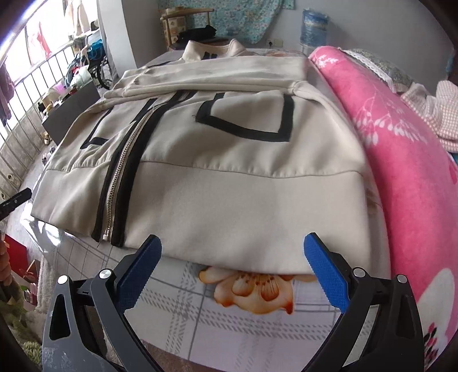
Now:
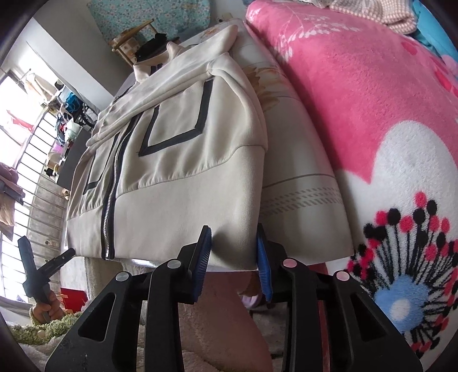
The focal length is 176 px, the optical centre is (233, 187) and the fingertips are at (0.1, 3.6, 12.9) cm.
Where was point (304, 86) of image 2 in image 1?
[385, 188]
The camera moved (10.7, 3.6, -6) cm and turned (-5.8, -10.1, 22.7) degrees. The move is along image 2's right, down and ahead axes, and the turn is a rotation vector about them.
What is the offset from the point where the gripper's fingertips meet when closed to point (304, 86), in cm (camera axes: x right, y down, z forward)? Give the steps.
Match in image 1: (385, 188)
Lens distortion: too large to triangulate
Depth ≈ 18.8 cm
Right of the camera ≈ 9.2 cm
Down from the camera ≈ -13.1 cm
Offset = (right, down, depth) − fingertips = (9.2, -13.1, 18.8) − (0.1, 3.6, 12.9) = (9.1, -16.7, 5.9) cm
Between the fingers? no
